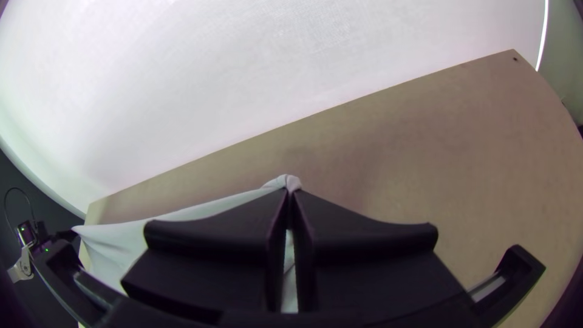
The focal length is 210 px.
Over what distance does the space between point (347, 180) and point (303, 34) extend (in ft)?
0.458

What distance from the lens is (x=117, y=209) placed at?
1.012 feet

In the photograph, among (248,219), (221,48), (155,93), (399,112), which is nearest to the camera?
(248,219)

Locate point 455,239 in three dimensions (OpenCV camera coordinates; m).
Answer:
(0.106, 0.064, 0.090)

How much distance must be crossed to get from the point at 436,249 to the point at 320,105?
0.187 m

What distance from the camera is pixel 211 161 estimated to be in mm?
243

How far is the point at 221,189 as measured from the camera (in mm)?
208

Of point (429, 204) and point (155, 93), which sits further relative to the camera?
point (155, 93)

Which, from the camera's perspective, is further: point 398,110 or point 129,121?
point 129,121

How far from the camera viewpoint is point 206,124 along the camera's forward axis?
259mm

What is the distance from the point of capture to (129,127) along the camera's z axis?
0.249 meters

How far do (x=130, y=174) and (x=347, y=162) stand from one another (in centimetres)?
41.9

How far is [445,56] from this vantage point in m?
0.196

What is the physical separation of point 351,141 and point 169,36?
204mm

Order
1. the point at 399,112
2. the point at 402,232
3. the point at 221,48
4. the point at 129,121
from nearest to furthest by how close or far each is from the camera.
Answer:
the point at 402,232 < the point at 399,112 < the point at 221,48 < the point at 129,121

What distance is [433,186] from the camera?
0.118 meters

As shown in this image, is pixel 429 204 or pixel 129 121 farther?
pixel 129 121

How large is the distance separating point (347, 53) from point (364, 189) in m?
0.139

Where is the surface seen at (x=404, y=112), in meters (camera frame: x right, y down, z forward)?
(0.100, -0.023, 0.162)

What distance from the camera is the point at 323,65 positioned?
8.28 inches

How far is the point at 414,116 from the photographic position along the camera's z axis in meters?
0.155

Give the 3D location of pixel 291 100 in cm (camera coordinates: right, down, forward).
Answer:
(0.2, -4.4, 23.9)

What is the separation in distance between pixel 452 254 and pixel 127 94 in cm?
36.3
